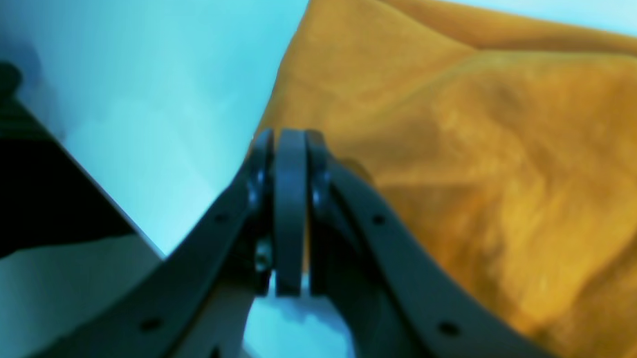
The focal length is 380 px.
### Q: distance between the spot at pixel (548,184) and the spot at pixel (117,45) in centimeters? Answer in a sentence.
The 3D distance between the spot at pixel (548,184) and the spot at pixel (117,45) comes to 33.6 centimetres.

### Estimate the distance between the camera and the spot at pixel (503,192). Report lengths in centimeters. Tell me briefly.
The spot at pixel (503,192) sits 17.1 centimetres from the camera.

### Distance from camera: which is greater, the spot at pixel (574,59) or the spot at pixel (117,45)? Answer in a sentence.
Comparing the spot at pixel (574,59) with the spot at pixel (117,45), the object at greater depth is the spot at pixel (117,45).

### depth of the spot at pixel (600,61)
Report lengths in centimeters. Answer in a sentence.
From the lens, the spot at pixel (600,61) is about 15.3 centimetres away.

### i need the depth for the spot at pixel (601,227)
Report lengths in centimeters. Answer in a sentence.
In this image, the depth of the spot at pixel (601,227) is roughly 15.8 centimetres.

